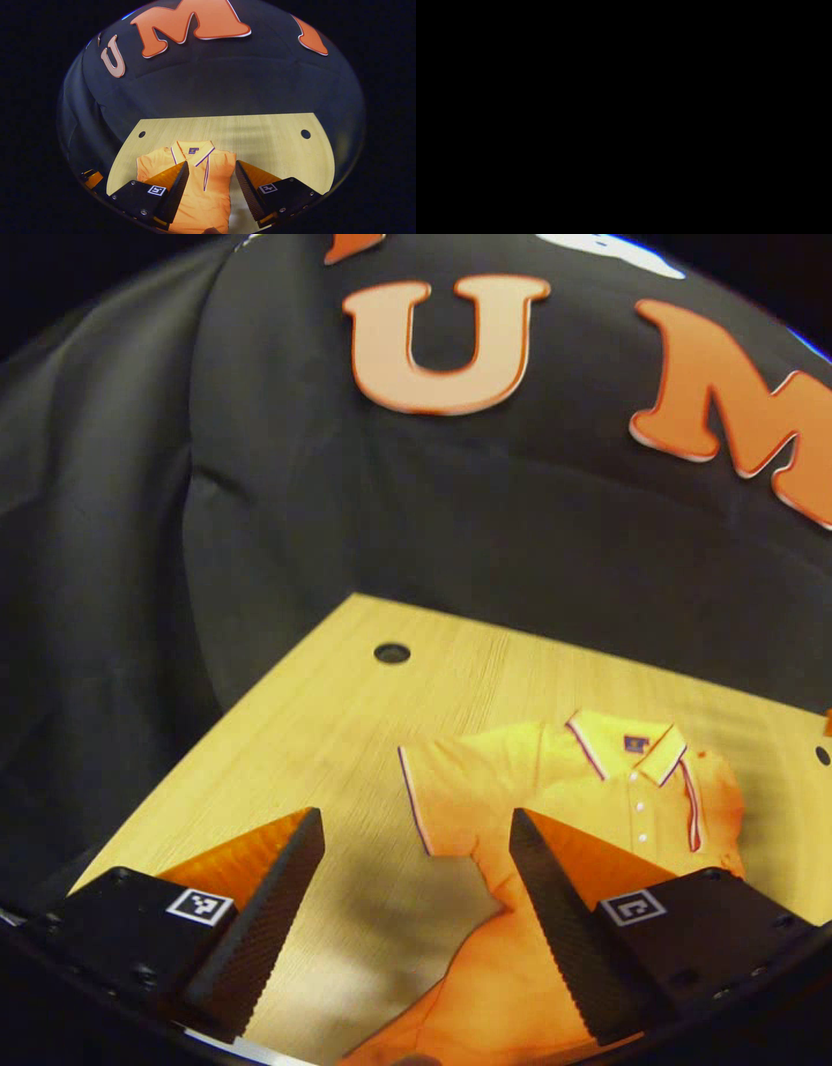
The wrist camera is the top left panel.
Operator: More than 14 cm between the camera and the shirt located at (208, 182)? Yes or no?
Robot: Yes
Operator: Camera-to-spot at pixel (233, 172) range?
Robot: 27.4 cm
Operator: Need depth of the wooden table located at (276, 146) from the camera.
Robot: 30.0 cm
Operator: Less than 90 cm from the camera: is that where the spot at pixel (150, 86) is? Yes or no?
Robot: Yes
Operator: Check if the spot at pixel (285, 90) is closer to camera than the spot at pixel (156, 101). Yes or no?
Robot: Yes
